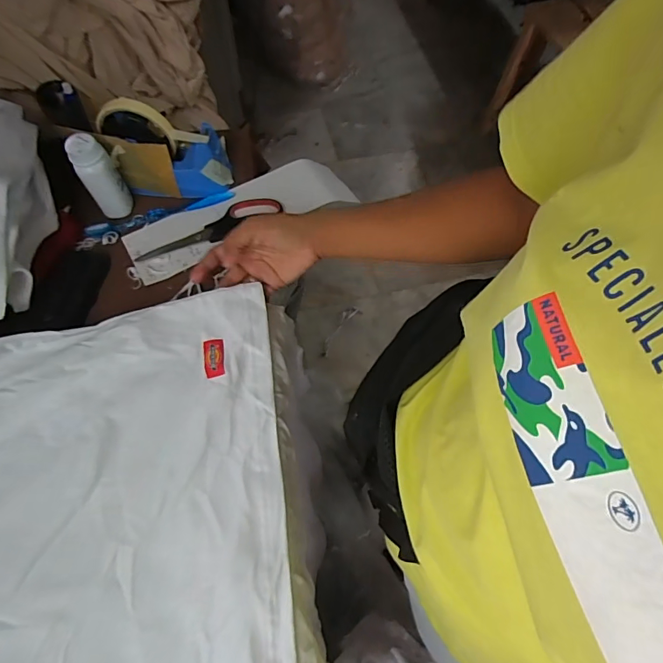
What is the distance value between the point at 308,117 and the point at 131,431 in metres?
1.606

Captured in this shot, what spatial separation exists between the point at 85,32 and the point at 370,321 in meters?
1.044

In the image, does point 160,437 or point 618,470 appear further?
point 160,437

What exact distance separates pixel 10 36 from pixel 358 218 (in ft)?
1.431

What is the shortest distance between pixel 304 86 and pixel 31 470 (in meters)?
1.758

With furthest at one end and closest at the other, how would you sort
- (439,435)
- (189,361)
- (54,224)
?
(54,224)
(189,361)
(439,435)

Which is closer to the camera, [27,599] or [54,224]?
[27,599]

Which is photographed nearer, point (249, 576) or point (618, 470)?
point (618, 470)

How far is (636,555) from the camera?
15.3 cm

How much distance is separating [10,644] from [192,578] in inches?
5.35

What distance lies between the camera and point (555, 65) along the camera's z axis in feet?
0.863

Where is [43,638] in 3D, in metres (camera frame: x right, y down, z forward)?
(-0.227, 0.243, 0.339)

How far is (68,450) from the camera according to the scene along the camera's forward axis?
0.400 metres

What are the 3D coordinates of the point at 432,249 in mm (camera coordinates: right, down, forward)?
(101, -81, 428)

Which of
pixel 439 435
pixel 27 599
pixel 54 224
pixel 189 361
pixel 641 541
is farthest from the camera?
pixel 54 224

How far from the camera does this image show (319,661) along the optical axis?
38.5cm

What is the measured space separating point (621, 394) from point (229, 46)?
1607 millimetres

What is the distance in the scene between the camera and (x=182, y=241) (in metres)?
0.527

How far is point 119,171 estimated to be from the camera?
52.6cm

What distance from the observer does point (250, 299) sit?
466mm

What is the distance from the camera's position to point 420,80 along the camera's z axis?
5.870 feet

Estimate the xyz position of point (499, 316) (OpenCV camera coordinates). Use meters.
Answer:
(0.083, -0.008, 0.212)

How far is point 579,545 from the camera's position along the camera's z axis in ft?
0.549
